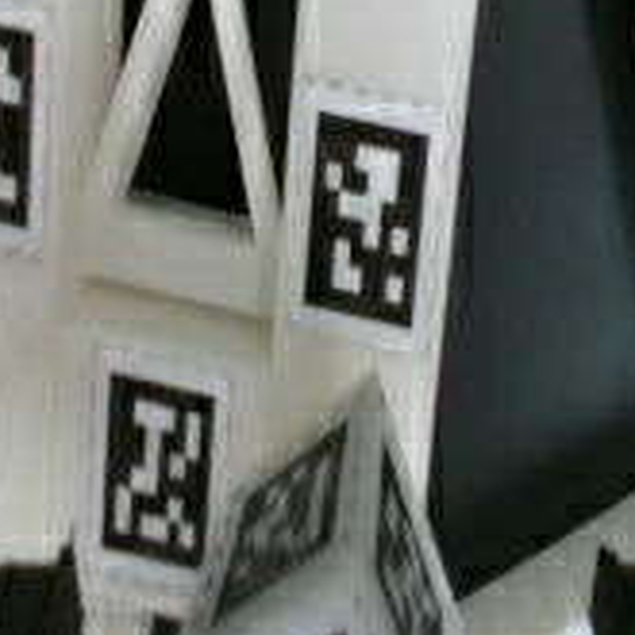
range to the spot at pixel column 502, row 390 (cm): 21.6
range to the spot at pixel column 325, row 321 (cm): 10.9
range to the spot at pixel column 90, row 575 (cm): 11.5
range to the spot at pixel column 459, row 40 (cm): 10.3
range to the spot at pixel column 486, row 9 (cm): 20.0
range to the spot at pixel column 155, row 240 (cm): 11.5
